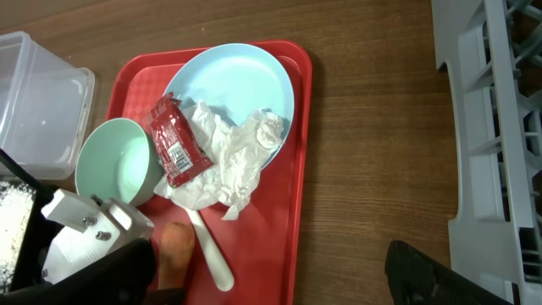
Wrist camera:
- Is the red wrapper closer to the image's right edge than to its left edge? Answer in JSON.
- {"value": "no"}
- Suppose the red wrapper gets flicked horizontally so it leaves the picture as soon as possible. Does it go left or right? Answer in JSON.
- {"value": "left"}
